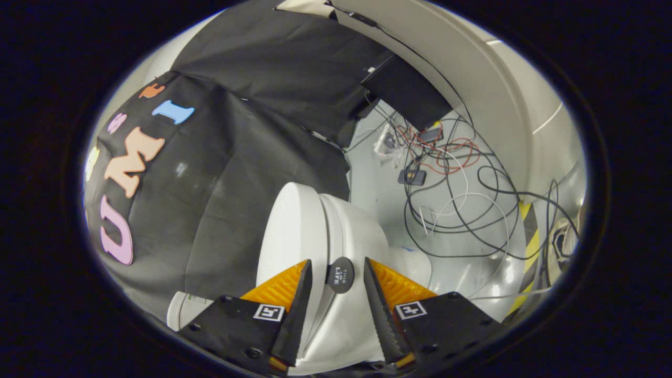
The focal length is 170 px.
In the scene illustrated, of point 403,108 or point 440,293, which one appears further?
point 403,108

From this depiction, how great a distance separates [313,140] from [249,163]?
0.494 meters

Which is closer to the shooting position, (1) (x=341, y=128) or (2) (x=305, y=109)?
(2) (x=305, y=109)

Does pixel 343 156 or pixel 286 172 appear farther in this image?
pixel 343 156

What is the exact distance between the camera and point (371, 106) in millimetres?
1100

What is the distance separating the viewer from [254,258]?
639mm

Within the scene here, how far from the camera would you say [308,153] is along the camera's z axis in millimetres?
1038

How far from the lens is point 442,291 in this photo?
341 mm

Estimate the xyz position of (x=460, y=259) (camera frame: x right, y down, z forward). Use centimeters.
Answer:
(32.0, 19.2, 34.5)

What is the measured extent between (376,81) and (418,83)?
14.5 centimetres

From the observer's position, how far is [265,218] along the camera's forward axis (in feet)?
2.450

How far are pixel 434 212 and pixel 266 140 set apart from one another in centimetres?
89.6

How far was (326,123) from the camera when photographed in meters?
1.072

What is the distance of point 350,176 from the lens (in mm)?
1139

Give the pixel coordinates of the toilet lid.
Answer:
[294,231]

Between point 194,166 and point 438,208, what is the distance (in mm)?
1000

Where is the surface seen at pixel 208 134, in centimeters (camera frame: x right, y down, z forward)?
(-68.1, -36.5, 64.1)

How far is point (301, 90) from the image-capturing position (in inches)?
31.95
